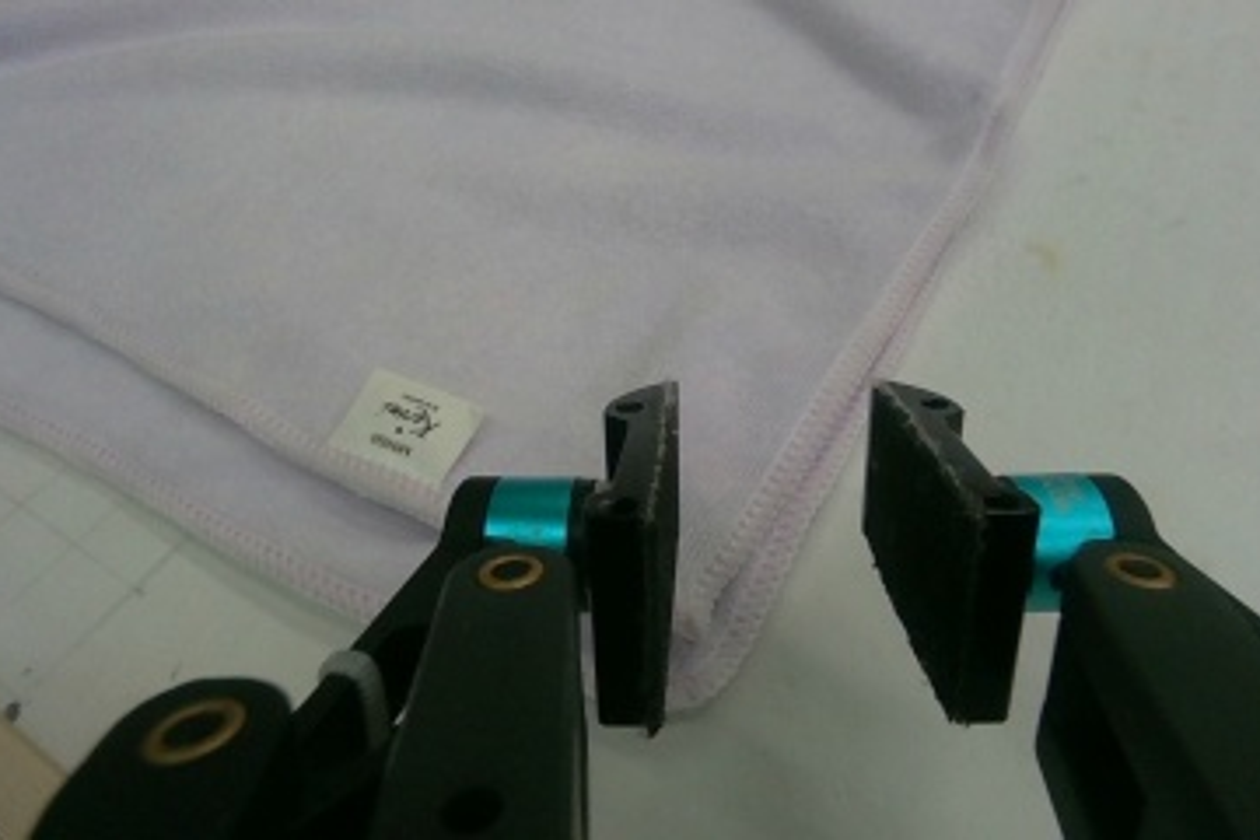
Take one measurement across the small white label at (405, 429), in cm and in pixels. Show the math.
Real span ≈ 2.1 cm
Edges: (387, 467), (428, 385)
Apparent span = √((428 − 387)² + (467 − 385)²) = 92 px
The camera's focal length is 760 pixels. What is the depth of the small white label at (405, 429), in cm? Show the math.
Distance = focal length × real span / apparent span = 760 × 2.1 / 92 = 17.3 cm
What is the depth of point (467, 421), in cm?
16.4
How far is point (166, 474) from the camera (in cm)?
16.0
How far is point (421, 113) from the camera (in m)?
0.24
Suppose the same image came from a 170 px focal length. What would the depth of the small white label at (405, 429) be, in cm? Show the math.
Distance = focal length × real span / apparent span = 170 × 2.1 / 92 = 3.9 cm
